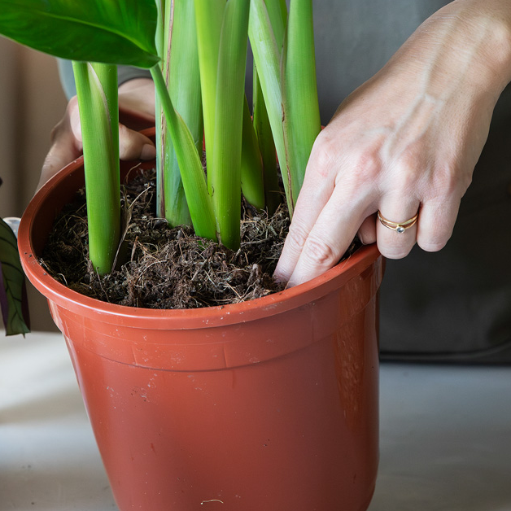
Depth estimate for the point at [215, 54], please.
Roughly 63.3 cm.

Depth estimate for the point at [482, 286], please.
Roughly 101.2 cm.

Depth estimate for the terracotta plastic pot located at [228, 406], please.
Roughly 60.6 cm.

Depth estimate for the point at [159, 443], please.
Roughly 62.6 cm.

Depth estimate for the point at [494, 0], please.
Roughly 67.2 cm.

